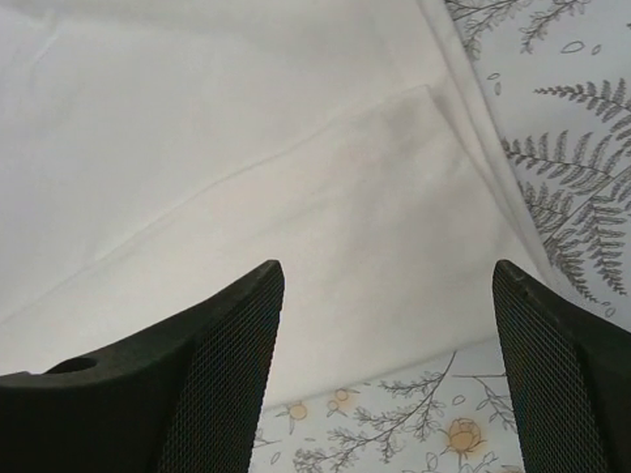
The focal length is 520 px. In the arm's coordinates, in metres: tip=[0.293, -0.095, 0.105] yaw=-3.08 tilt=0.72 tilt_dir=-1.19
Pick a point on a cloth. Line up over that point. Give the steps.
Cloth: pixel (148, 77)
Spot straight below the gripper: (442, 211)
Error right in the picture ~ -0.154 m
Error up in the picture ~ 0.062 m
Picture right, in the arm's axes = (cos(yaw), sin(yaw)) = (cos(-3.08), sin(-3.08)) = (-0.998, -0.062)
Picture up, in the arm's axes = (-sin(yaw), cos(yaw)) = (0.062, -0.998)
Move = error right * picture right + error up * picture up = -0.154 * (-0.998, -0.062) + 0.062 * (0.062, -0.998) = (0.158, -0.052) m
Target = tip + move = (0.293, -0.095) + (0.158, -0.052) = (0.451, -0.147) m
Length of the move = sqrt(0.158**2 + (-0.052)**2) = 0.166 m
Lined up already (within 0.02 m)? 0.166 >= 0.02, so no
